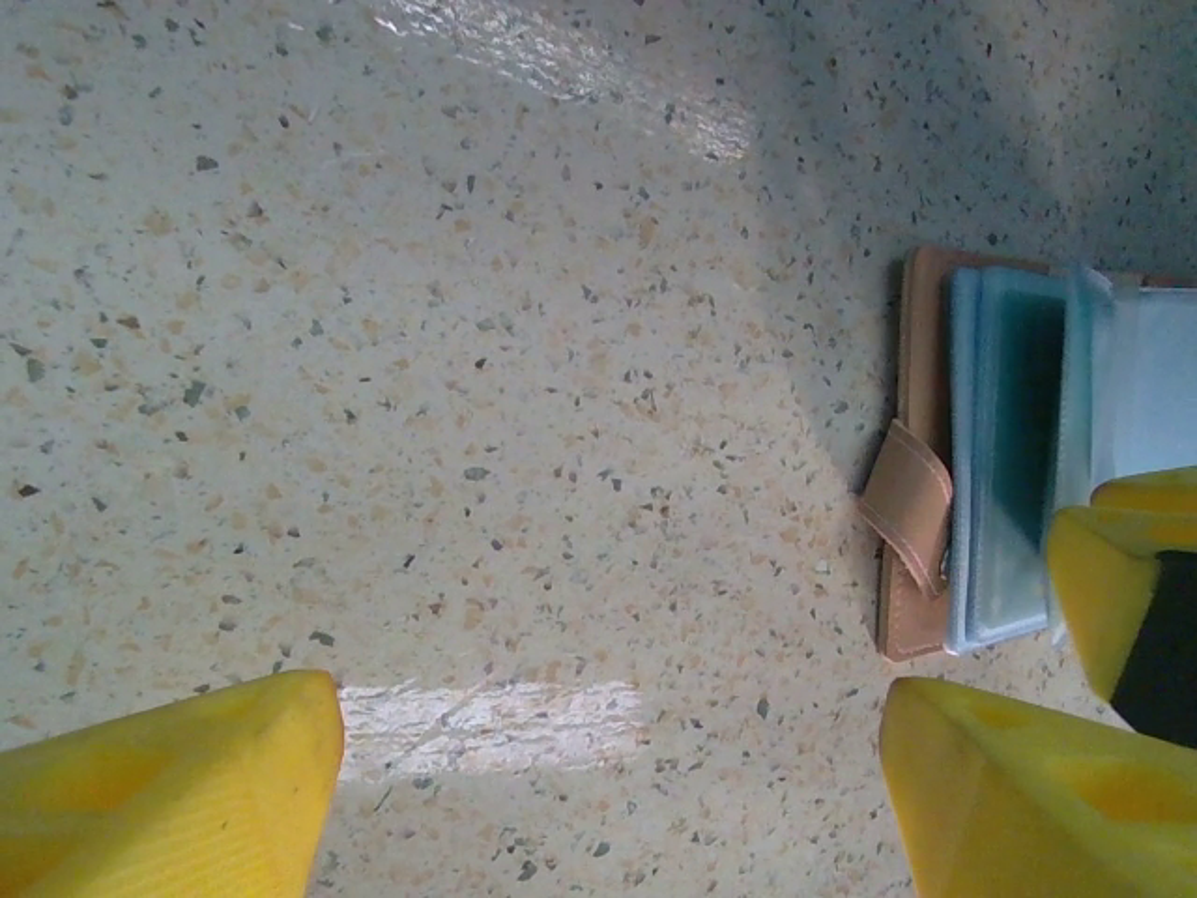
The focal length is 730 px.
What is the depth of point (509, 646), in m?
0.139
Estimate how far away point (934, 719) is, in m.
0.080
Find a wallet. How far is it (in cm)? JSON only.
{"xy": [917, 522], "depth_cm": 17.2}
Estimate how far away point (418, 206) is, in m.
0.126
